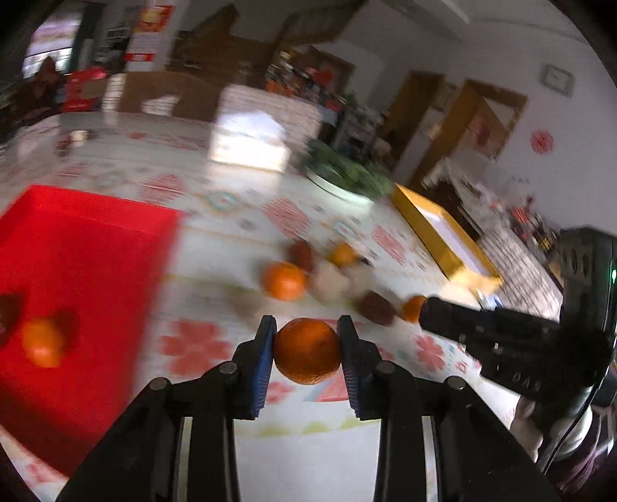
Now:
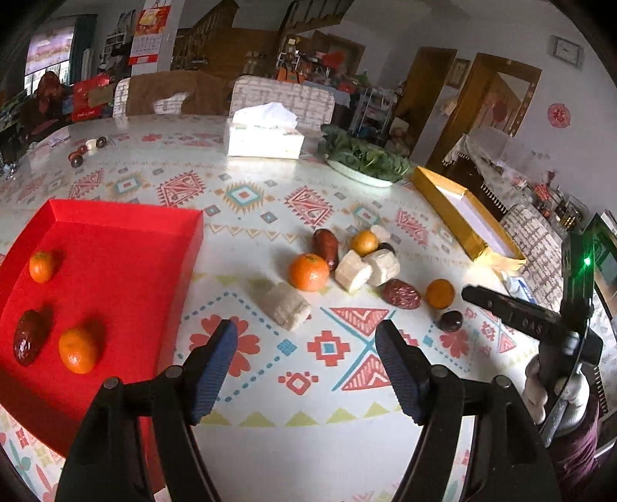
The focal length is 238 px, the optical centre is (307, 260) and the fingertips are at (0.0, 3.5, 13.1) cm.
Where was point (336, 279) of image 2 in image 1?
[311, 290]
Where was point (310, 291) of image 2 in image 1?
[285, 300]
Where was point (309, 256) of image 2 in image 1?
[285, 265]
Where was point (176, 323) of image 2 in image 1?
[147, 323]
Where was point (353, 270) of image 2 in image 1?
[329, 282]
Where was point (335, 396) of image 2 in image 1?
[309, 407]
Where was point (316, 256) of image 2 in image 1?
[292, 266]
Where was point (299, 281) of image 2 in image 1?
[274, 289]
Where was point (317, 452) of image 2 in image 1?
[291, 463]
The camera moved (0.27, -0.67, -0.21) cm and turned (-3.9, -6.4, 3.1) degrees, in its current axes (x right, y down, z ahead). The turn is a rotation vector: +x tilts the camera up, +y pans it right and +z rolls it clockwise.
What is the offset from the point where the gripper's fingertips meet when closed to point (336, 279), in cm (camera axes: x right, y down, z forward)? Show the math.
Same point in image 1: (311, 290)
Lens distortion: small
Without the rotation = (311, 290) rotated by (3.9, 6.4, -3.1) degrees = (339, 273)
Disparity in y = 273 - 279 = -6 px, too small to triangulate
Depth ≈ 23.5 cm
Right of the camera = (x - centre x) × depth / focal length = (336 - 307) × 23.5 / 238 = 2.9 cm
Down from the camera = (y - centre y) × depth / focal length = (279 - 260) × 23.5 / 238 = 1.9 cm
From the fingertips = (right, down, depth) - fingertips = (2.9, 1.9, 23.5) - (0.0, 3.5, 13.1) = (2.9, -1.6, 10.4) cm
Between the fingers? no
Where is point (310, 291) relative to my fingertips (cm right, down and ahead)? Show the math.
Same point in image 1: (285, 300)
Lens distortion: small
Without the rotation = (285, 300) rotated by (3.9, 6.4, -3.1) degrees = (313, 284)
Disparity in y = 284 - 291 = -7 px, too small to triangulate
Depth ≈ 21.2 cm
Right of the camera = (x - centre x) × depth / focal length = (310 - 307) × 21.2 / 238 = 0.3 cm
Down from the camera = (y - centre y) × depth / focal length = (291 - 260) × 21.2 / 238 = 2.8 cm
From the fingertips = (right, down, depth) - fingertips = (0.3, 2.8, 21.2) - (0.0, 3.5, 13.1) = (0.3, -0.7, 8.1) cm
Between the fingers? no
